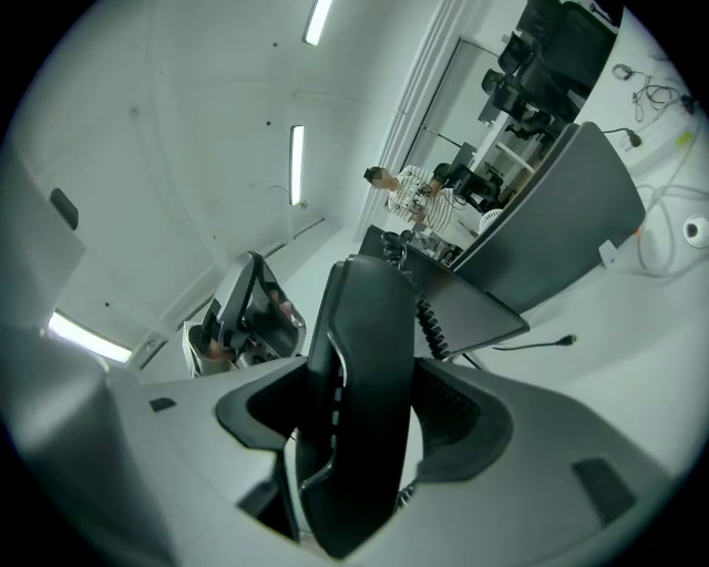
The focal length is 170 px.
Along the viewing direction, how far away is the spot at pixel <275, 136>?
1.90 m.

i need the depth for the spot at pixel <211, 216>
1.84 m from the camera.

Looking at this photo, what's the depth of the spot at pixel <505, 223>?
It's roughly 0.24 m from the lens.

What's the distance from my viewpoint to the spot at pixel <275, 222>?
That's 3.16 m.

What is the depth separation between the spot at pixel <473, 148> and the spot at pixel <341, 171>, the farther of the two?
It's 1.42 m farther away.

